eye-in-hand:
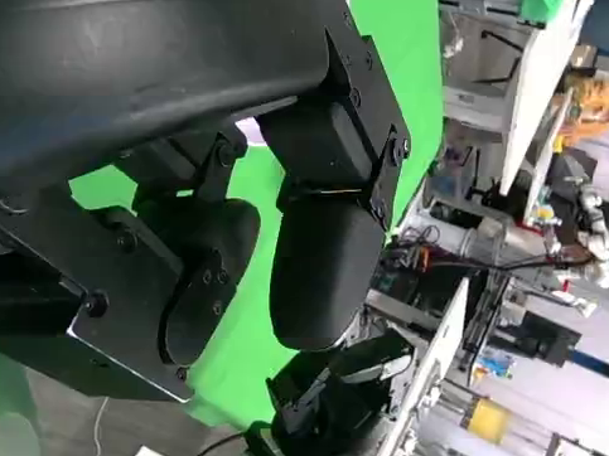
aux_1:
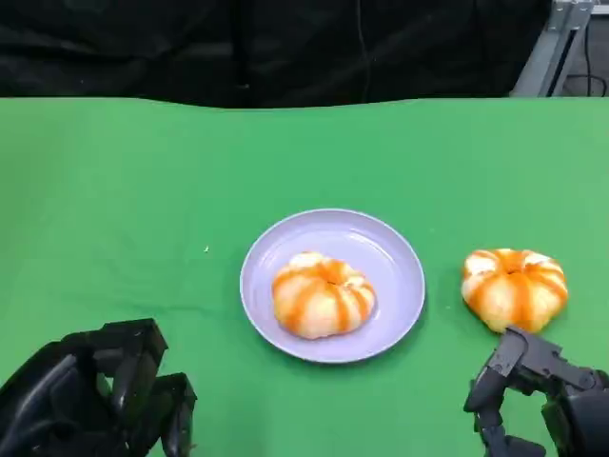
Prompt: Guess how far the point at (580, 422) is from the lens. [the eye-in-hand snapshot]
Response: 2.75 m

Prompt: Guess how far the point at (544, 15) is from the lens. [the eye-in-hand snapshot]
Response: 0.97 m

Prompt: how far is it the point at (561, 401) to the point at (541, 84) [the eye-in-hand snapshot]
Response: 2.20 m

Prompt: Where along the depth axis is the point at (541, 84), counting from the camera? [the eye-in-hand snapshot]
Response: 1.36 m

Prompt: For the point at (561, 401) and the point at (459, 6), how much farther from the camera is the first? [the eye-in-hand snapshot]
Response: 1.73 m

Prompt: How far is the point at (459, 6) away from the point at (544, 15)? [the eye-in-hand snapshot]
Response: 0.18 m

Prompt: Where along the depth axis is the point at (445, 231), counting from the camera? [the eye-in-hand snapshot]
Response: 2.92 m

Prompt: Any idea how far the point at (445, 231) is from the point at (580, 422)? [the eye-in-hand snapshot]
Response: 1.34 m

